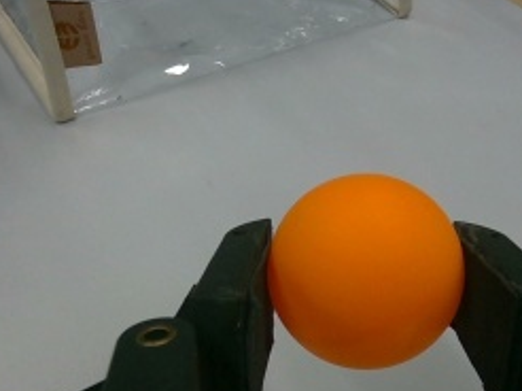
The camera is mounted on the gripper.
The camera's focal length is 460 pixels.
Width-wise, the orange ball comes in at 0.036 m.
